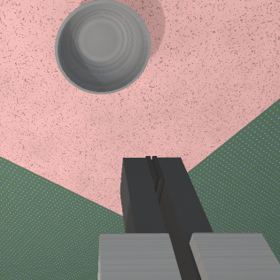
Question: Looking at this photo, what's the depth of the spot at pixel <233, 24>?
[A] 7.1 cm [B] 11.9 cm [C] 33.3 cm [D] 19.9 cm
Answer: [C]

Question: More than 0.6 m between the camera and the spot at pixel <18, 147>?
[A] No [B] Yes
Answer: [A]

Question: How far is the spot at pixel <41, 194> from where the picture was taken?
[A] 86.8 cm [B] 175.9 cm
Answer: [B]

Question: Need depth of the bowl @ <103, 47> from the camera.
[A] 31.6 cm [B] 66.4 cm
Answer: [A]

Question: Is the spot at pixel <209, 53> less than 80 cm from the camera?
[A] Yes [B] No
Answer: [A]

